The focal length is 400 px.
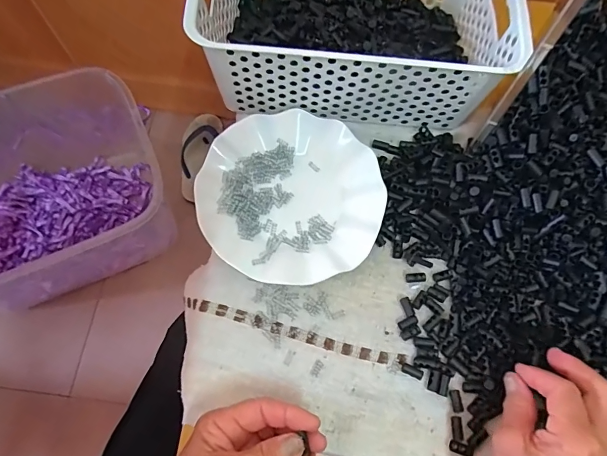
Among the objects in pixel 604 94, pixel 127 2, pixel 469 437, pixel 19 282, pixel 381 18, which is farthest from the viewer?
pixel 127 2

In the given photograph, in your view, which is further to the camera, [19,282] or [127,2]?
[127,2]

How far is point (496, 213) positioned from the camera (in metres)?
0.383

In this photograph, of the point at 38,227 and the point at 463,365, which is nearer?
the point at 463,365

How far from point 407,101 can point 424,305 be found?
205 mm

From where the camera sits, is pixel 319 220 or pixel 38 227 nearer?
pixel 319 220

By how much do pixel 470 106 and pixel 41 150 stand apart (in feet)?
3.343

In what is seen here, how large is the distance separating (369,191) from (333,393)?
0.194 m

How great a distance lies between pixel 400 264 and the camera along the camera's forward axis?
394mm

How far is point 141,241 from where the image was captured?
85.3 cm

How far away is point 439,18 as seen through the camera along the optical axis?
0.481 m

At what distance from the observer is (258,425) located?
1.015 feet

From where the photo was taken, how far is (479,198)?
0.384m

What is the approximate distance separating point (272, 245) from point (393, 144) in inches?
7.06

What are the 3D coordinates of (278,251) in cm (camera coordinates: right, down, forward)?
(-2.4, 2.3, 38.6)

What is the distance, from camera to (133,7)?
86.4 centimetres

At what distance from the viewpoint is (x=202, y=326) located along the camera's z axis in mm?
368

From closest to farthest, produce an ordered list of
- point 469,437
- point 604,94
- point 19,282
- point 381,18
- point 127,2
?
point 469,437 → point 604,94 → point 381,18 → point 19,282 → point 127,2

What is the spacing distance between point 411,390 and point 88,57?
2.971 ft

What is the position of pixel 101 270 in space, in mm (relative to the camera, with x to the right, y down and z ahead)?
(-419, 89, 823)

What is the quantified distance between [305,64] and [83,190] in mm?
704

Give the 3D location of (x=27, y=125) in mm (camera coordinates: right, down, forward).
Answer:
(-635, -236, 911)

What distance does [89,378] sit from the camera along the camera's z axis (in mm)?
801
